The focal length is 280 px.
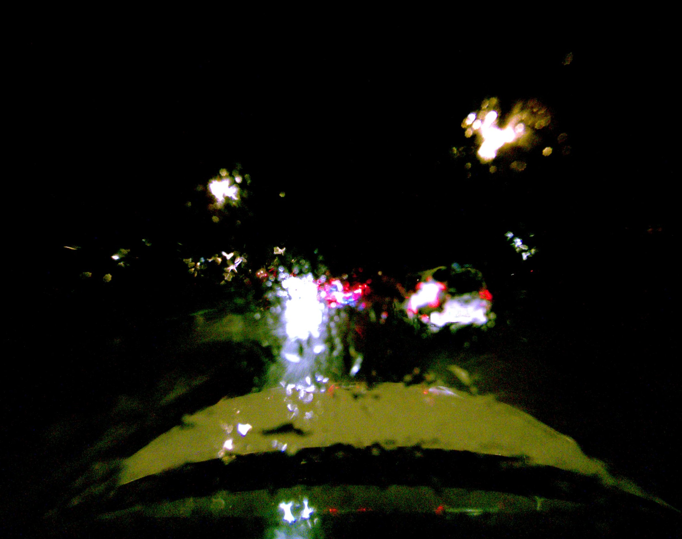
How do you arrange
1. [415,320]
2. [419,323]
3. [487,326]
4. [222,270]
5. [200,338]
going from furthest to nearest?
[222,270] > [200,338] > [415,320] > [419,323] > [487,326]

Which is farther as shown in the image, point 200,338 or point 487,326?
point 200,338

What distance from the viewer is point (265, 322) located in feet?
40.0

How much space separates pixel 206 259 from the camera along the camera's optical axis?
64.7 feet

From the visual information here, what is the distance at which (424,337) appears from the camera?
20.4ft

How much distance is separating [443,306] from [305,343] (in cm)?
367

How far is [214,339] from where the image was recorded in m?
8.43

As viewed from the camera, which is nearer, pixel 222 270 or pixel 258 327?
pixel 258 327

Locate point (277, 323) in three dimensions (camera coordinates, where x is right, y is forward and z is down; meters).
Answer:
(-2.68, 11.82, 2.24)

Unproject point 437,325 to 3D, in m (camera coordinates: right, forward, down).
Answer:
(2.18, 6.20, 1.25)

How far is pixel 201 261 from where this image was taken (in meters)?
19.0

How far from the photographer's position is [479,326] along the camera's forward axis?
555 centimetres

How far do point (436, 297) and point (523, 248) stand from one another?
218 feet

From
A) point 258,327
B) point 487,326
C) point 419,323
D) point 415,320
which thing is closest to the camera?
point 487,326

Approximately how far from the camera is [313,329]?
997cm

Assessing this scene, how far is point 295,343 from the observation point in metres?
7.42

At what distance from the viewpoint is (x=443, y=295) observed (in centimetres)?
621

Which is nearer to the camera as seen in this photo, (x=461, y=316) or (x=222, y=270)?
(x=461, y=316)

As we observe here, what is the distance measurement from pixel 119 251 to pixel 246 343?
422 inches

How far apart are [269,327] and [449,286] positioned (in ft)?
23.2

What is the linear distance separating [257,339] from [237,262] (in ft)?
78.1

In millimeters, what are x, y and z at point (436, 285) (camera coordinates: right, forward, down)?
(2223, 6360, 366)

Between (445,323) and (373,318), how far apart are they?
647 cm
